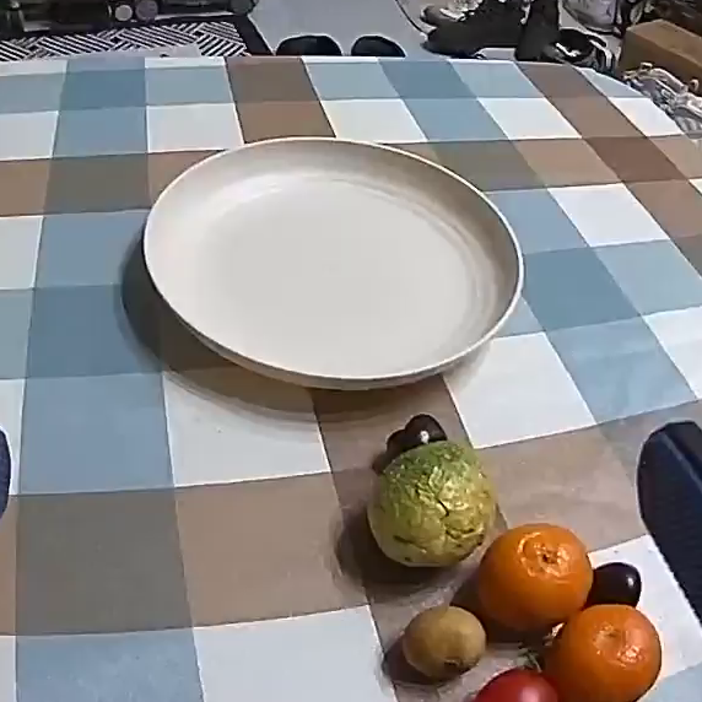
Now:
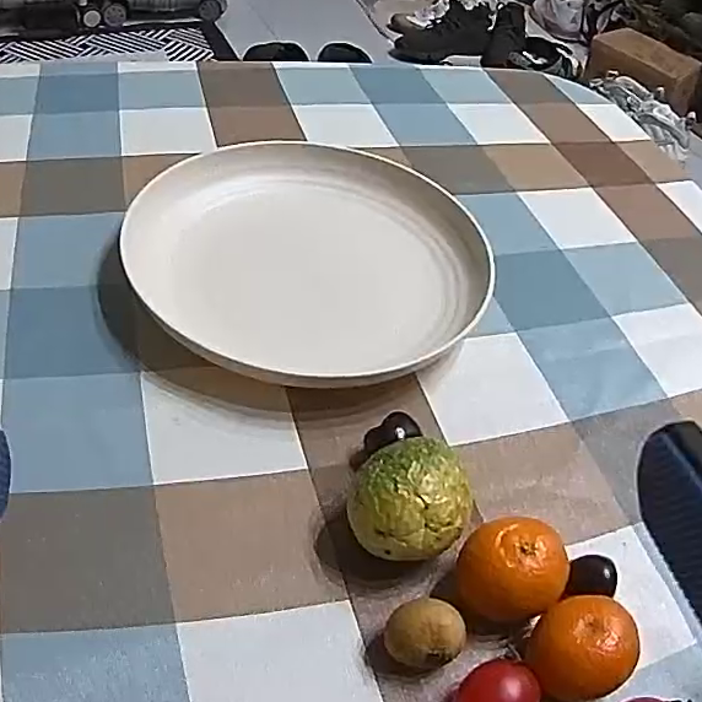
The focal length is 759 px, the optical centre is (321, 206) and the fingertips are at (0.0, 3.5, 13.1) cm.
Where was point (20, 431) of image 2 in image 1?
[38, 432]
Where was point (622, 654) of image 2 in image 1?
[644, 666]
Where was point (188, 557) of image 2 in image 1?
[206, 561]
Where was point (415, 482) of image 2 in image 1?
[437, 487]
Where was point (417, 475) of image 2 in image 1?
[439, 481]
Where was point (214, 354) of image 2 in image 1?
[236, 354]
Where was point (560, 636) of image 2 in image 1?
[580, 646]
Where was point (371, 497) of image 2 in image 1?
[392, 502]
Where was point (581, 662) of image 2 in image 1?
[601, 673]
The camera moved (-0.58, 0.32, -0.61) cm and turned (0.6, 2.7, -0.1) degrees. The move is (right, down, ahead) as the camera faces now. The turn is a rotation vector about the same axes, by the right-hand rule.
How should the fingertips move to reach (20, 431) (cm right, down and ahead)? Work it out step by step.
In image 1: (38, 432)
Lens distortion: too large to triangulate
Depth: about 33.5 cm
Right of the camera: about -14.6 cm
Down from the camera: about 10.9 cm
Offset = (right, down, depth) - fingertips = (-14.6, 10.9, 33.5) - (0.0, 3.5, 13.1) = (-14.6, 7.4, 20.4) cm
Between the fingers? no
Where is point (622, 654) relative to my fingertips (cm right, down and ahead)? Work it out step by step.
In image 1: (644, 666)
Lens distortion: too large to triangulate
Depth: about 24.0 cm
Right of the camera: about 11.7 cm
Down from the camera: about 17.4 cm
Offset = (right, down, depth) - fingertips = (11.7, 17.4, 24.0) - (0.0, 3.5, 13.1) = (11.7, 13.9, 10.9) cm
Between the fingers? no
